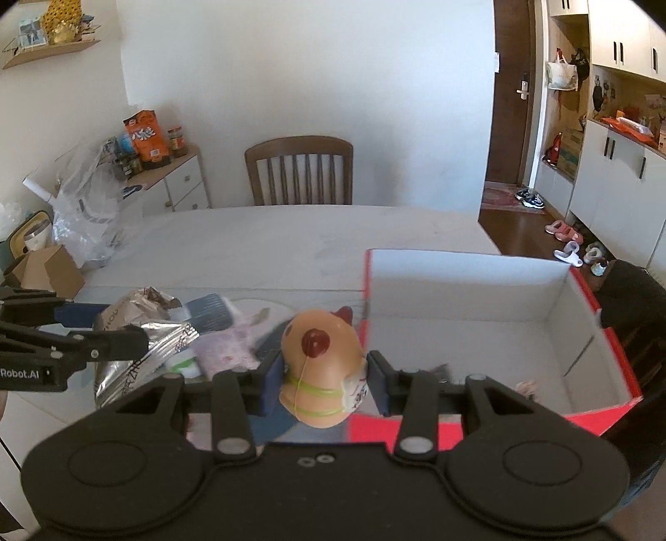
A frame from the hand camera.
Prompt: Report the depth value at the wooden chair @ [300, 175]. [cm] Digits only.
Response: 129.5

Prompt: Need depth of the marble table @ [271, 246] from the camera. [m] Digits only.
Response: 0.579

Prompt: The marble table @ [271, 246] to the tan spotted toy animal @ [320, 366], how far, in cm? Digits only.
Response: 47.7

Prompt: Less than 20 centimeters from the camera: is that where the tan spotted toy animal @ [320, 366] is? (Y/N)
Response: Y

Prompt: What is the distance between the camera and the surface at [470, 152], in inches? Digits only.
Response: 45.1

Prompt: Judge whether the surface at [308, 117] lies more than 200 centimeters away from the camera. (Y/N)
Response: N

